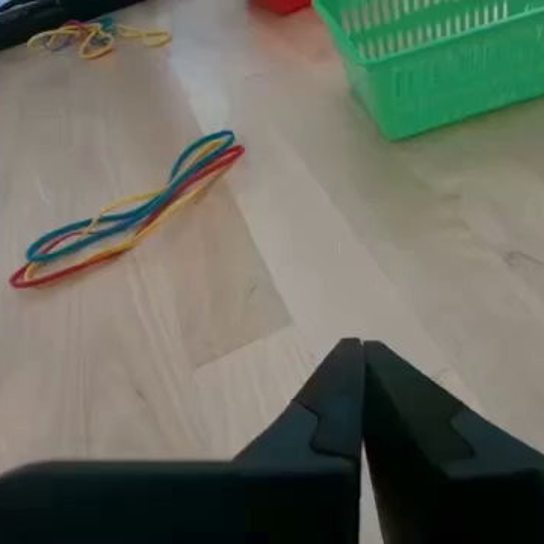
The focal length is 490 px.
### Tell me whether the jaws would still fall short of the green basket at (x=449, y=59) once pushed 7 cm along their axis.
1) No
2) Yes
2

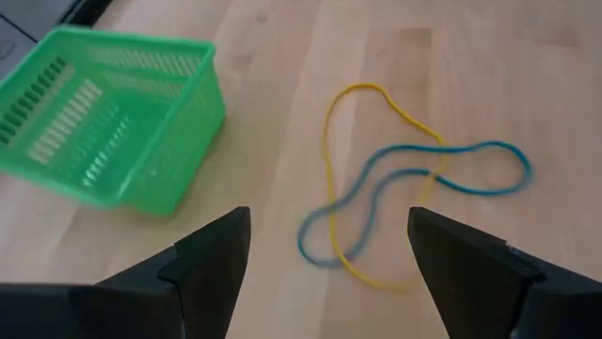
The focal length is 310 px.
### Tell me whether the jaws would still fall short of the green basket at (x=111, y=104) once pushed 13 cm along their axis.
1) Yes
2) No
1

